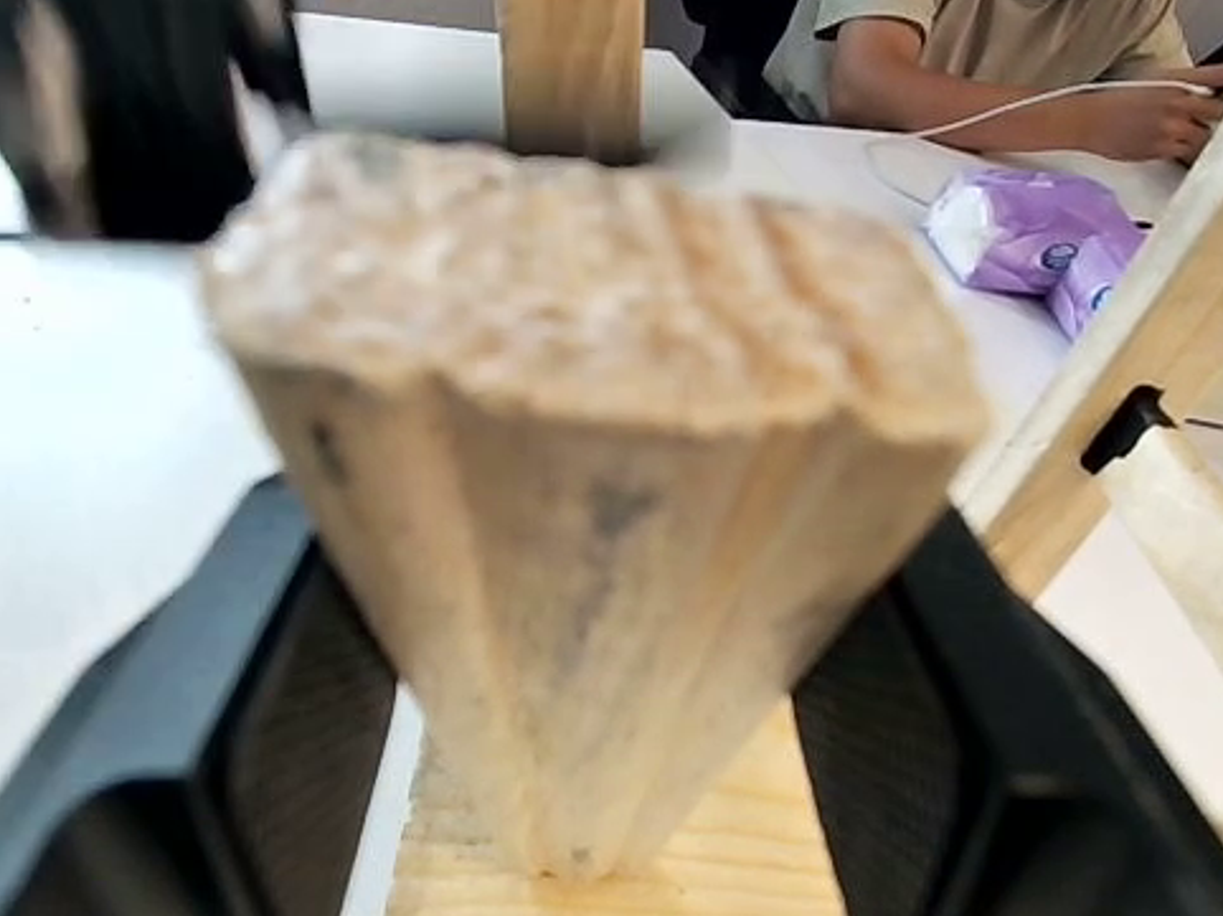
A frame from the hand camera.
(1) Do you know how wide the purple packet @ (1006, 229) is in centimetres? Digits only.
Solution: 11.3
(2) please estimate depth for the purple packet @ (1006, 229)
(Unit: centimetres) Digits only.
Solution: 55.9
